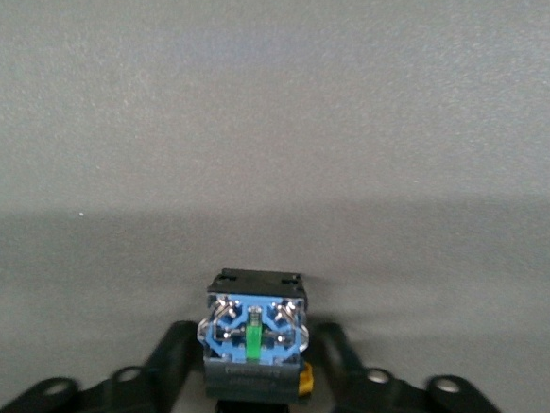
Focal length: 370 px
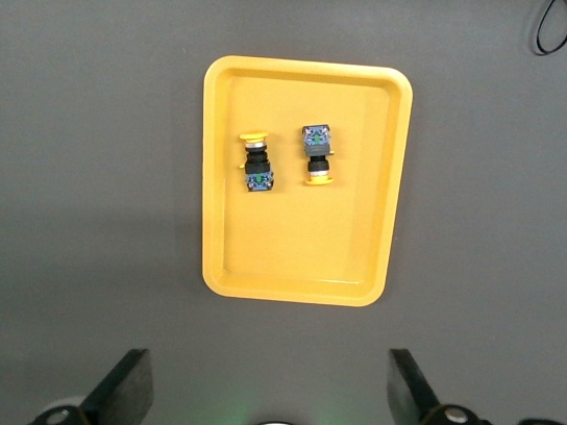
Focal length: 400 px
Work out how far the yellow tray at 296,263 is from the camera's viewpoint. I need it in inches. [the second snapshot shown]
23.9 inches

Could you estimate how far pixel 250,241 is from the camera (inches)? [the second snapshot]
23.6 inches

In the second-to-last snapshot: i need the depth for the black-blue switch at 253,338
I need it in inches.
4.8 inches

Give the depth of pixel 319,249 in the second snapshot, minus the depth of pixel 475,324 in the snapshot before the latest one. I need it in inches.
17.8 inches

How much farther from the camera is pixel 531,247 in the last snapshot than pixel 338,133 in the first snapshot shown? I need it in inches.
17.5 inches

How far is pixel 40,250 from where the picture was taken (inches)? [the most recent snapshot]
24.6 inches

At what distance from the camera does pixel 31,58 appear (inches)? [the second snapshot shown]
21.6 inches

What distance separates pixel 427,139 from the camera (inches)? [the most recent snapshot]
21.7 inches

